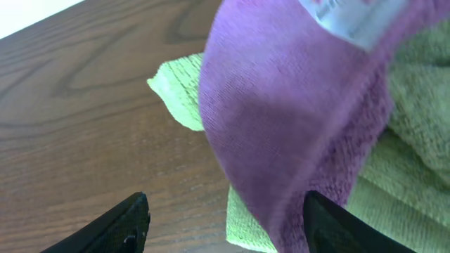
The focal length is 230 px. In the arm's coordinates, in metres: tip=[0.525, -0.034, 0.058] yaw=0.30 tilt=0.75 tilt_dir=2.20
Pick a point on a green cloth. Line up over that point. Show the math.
Green cloth: at (399, 200)
Going straight down, the gripper lands at: (245, 203)
Error right in the image ≈ 0.079 m
Error up in the image ≈ 0.003 m
Image right, in the arm's axes = (cos(yaw), sin(yaw)) = (cos(0.30), sin(0.30)) = (0.955, 0.296)
Image up, in the arm's axes = (-sin(yaw), cos(yaw)) = (-0.296, 0.955)
Move = error right × image right + error up × image up = 0.079 × (0.955, 0.296) + 0.003 × (-0.296, 0.955) = (0.075, 0.026) m
Goal = tip + move = (0.525, -0.034) + (0.075, 0.026) = (0.600, -0.008) m
Length of the move = √(0.075² + 0.026²) = 0.079 m
Lined up to begin with (within 0.02 m)? 0.079 ≥ 0.02, so no
